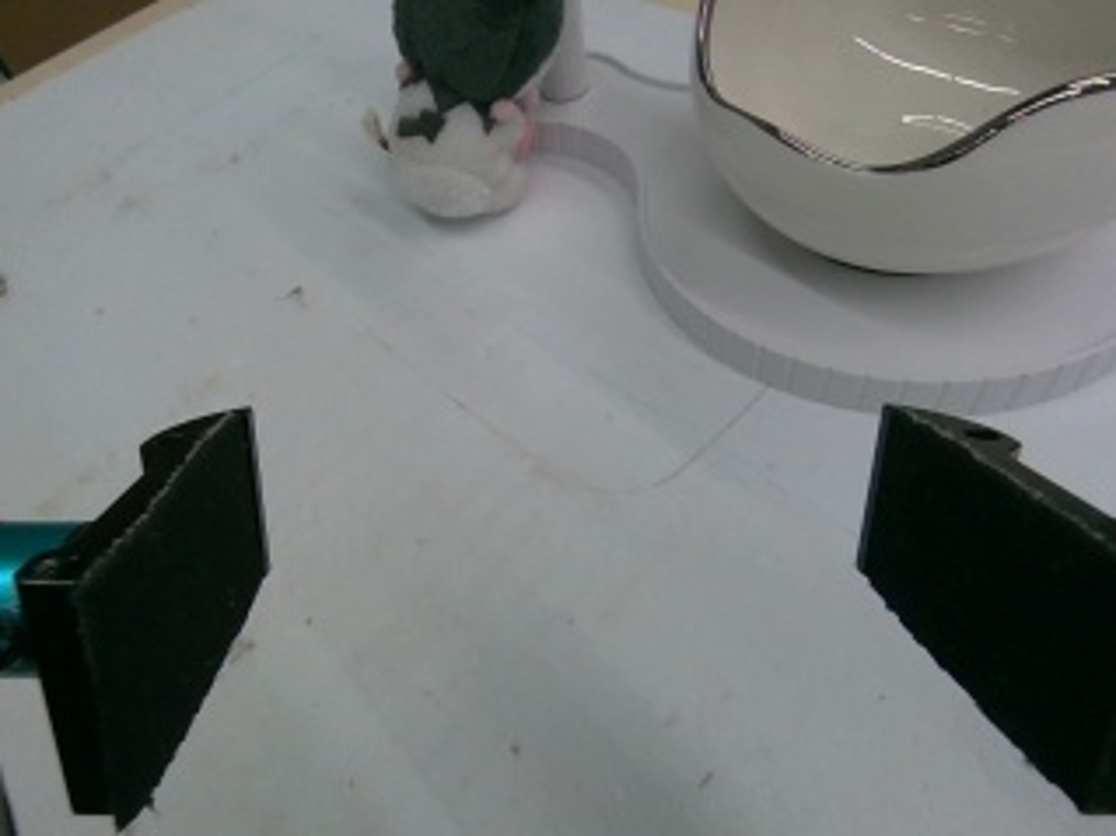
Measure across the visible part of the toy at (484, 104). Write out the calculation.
Real size ≈ 5.2 cm
Edge pixels: (397, 84), (533, 116)
Apparent size = √((533 - 397)² + (116 - 84)²) = 140 px
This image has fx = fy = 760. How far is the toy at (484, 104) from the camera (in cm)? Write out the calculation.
Distance from the camera = focal length · real size / apparent size = 760 · 5.2 / 140 = 28.2 cm
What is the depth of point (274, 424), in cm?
25.9
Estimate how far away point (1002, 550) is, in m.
0.08
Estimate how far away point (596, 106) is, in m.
0.32
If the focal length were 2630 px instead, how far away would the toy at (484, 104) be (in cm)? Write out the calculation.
Distance from the camera = focal length · real size / apparent size = 2630 · 5.2 / 140 = 97.7 cm
